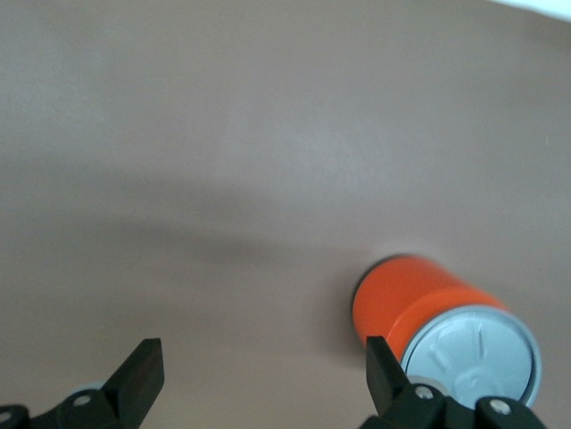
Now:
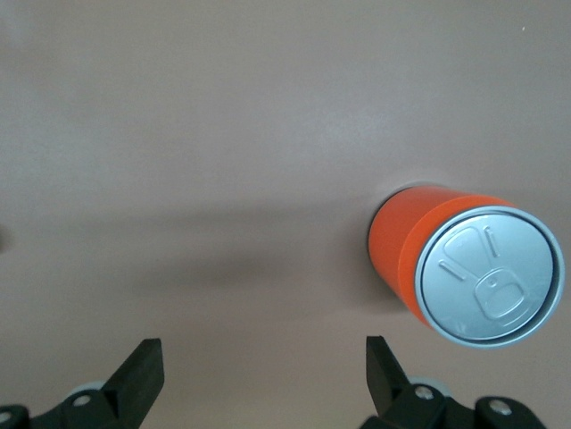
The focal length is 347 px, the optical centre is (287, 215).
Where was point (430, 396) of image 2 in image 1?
on the gripper
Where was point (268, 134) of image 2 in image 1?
[289, 165]
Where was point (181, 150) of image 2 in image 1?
[197, 154]
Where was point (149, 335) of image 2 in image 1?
[104, 331]
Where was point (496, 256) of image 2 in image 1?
[482, 357]
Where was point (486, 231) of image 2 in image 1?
[481, 330]
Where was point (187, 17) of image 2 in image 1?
[243, 27]
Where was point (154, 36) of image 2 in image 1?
[204, 34]
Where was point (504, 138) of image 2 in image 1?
[504, 234]
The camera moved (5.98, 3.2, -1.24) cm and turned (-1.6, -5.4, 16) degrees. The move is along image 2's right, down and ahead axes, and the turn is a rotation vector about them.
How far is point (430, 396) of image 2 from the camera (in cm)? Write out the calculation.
Same point in image 1: it moves with the camera, so can't triangulate
Estimated depth ≈ 10.5 cm
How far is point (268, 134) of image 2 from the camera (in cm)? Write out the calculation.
Same point in image 1: (289, 165)
Lens distortion: small
With the camera's turn undone = (289, 165) rotated by (1.6, 5.4, -16) degrees = (306, 152)
Parallax in x = 306 - 268 = 38 px
Pixels from centre = 306 - 287 = 19 px
Depth = (focal length · move right - pixels from centre · move ahead) / parallax = (347 · 5.98 - 19 · (-1.24)) / 38 = (2075.06 - (-23.56)) / 38 = 2098.62 / 38 = 55.2 cm
